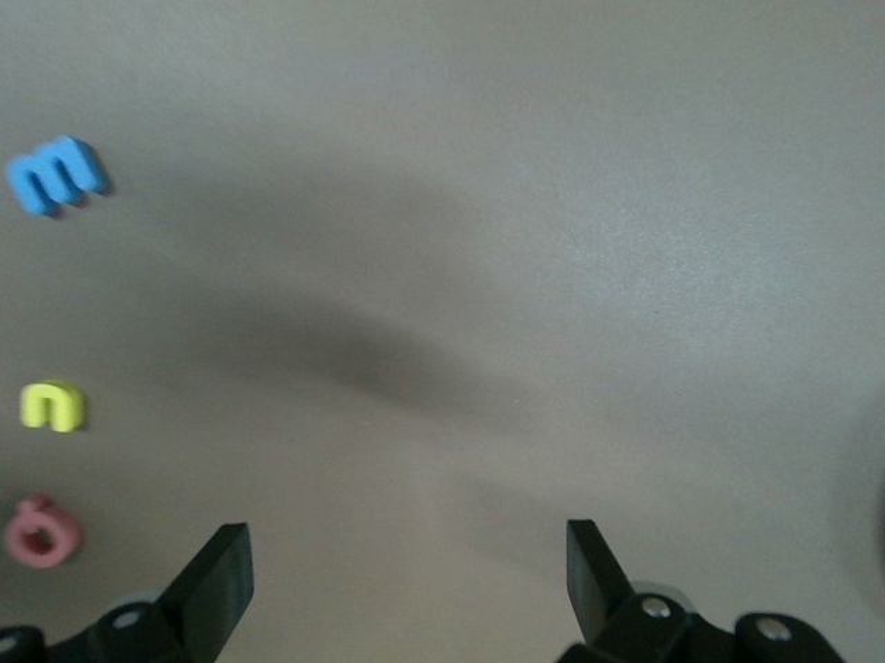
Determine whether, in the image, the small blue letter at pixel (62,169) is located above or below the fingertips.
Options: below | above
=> above
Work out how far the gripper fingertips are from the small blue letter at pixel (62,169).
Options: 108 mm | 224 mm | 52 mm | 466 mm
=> 224 mm
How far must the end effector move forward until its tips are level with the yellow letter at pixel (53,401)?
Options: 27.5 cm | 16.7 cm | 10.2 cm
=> 10.2 cm
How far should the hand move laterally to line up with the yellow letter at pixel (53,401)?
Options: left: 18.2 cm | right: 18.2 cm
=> left: 18.2 cm
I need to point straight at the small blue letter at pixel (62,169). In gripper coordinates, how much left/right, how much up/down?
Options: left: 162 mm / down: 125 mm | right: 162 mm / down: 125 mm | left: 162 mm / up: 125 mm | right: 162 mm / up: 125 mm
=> left: 162 mm / up: 125 mm
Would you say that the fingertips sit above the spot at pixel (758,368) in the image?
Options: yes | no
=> no
